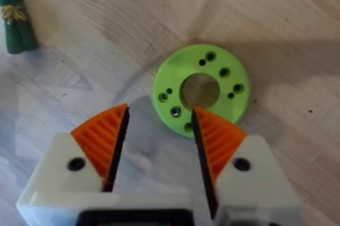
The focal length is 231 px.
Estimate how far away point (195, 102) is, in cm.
23.0
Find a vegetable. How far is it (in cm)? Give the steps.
Pixel: (15, 28)
Opposite edges: (4, 27), (30, 21)
Size in the image = √((30 − 4)² + (27 − 21)²) = 27 px
Real size ≈ 2.7 cm
Distance = focal length × real size / size in the image = 231 × 2.7 / 27 = 23.1 cm
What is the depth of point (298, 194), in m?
0.23
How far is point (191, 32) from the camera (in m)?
0.22
